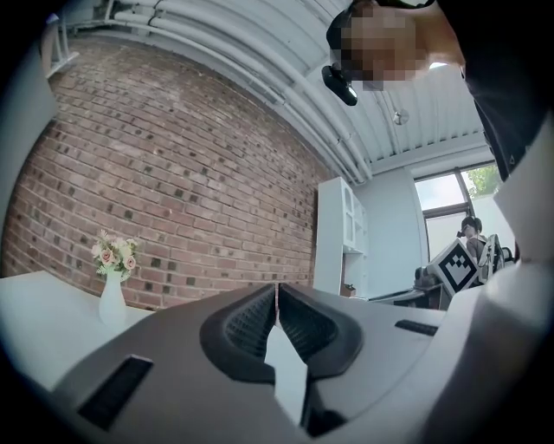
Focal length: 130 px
Q: Estimate the true distance between the spot at (203, 285) and the spot at (195, 284).
A: 1.8 in.
Q: Which is further off, the spot at (195, 284) or the spot at (376, 275)?
A: The spot at (376, 275).
Q: Could you tell me how far apart the spot at (209, 171) and the spot at (376, 275) really are?
A: 93.5 in.
Q: Which is nearer to us in this shot, the spot at (353, 153) or the spot at (166, 189)?
A: The spot at (166, 189).
Q: Estimate depth: the spot at (203, 285).
A: 23.8 in.
Q: Q: distance between the spot at (353, 153) and the spot at (341, 107)?
A: 27.2 in.
Q: Distance of the spot at (341, 107) from the lens?
A: 54.9 in.
